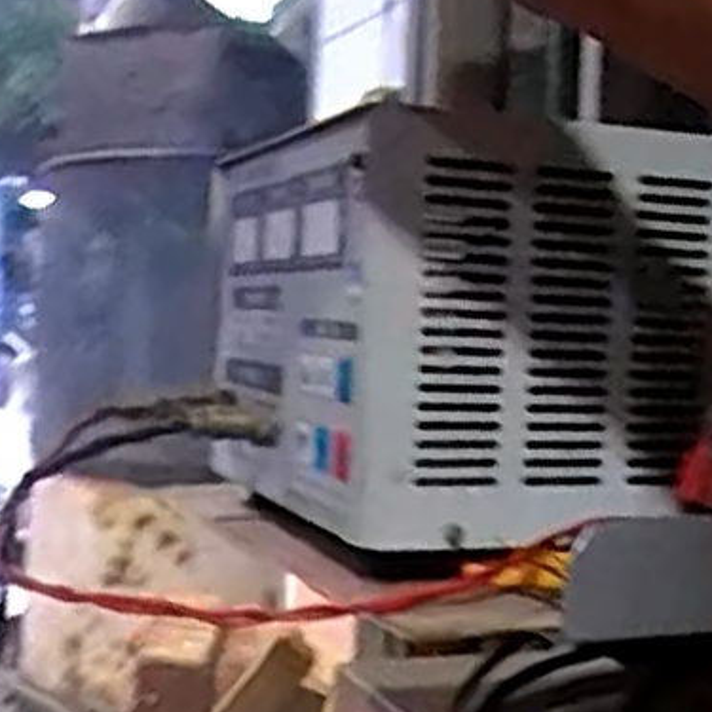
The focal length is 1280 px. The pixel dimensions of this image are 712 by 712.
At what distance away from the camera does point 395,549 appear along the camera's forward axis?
407 millimetres

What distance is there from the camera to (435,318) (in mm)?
410

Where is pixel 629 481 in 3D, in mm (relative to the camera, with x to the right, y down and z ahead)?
(92, 42, 432)

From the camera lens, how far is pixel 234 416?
48.6 cm

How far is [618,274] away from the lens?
0.430m

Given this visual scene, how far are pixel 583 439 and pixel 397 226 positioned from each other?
98 millimetres

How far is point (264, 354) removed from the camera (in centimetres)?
51.1

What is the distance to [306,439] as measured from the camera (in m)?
0.460

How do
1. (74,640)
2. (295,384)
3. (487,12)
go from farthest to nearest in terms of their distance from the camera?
(74,640), (487,12), (295,384)

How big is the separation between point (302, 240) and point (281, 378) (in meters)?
0.053

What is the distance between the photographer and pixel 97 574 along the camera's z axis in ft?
4.257

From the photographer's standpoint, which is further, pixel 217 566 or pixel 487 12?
pixel 217 566

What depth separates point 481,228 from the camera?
0.412 m

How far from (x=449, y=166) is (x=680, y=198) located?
0.272 feet

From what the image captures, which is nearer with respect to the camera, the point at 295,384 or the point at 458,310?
the point at 458,310

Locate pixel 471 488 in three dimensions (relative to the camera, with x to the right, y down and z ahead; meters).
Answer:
(0.037, 0.043, 0.415)

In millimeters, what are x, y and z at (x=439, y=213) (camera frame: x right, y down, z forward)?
(27, -45, 409)

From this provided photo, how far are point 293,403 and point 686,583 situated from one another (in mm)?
158

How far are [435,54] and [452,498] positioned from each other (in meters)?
0.435

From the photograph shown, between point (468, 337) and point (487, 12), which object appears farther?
point (487, 12)

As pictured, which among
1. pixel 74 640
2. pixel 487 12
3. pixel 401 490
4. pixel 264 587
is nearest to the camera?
pixel 401 490

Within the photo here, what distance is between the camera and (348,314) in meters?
0.420

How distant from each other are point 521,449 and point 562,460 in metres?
0.017
